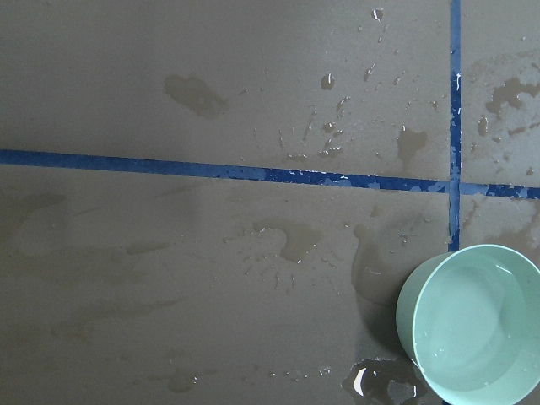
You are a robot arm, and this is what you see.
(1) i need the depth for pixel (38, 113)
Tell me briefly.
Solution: Maybe 26.7cm.
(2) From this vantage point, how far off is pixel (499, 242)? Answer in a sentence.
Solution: Its depth is about 33.6cm.
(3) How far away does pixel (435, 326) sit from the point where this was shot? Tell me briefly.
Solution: About 31.2cm from the camera.
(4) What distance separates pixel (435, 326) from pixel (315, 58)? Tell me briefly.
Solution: Around 23.3cm.
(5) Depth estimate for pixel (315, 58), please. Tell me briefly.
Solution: 30.8cm, roughly.
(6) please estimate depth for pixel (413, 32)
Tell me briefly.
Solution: 32.7cm, roughly.
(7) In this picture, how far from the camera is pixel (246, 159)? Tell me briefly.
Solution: Close to 29.5cm.
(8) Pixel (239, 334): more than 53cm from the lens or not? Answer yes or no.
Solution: No.
